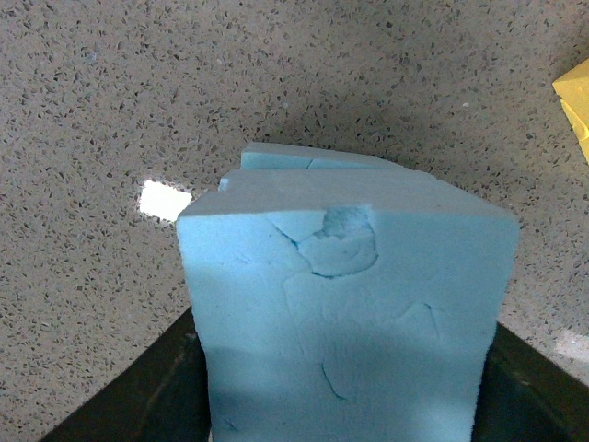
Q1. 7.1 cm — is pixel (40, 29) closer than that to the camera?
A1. No.

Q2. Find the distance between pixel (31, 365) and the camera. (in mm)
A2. Its depth is about 203 mm.

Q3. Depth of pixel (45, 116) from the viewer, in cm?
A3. That's 17.2 cm.

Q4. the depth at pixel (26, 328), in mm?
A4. It's roughly 198 mm from the lens.

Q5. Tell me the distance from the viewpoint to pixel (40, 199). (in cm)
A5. I'd estimate 18.1 cm.

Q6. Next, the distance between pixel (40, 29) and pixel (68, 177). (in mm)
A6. Best guess: 66 mm.

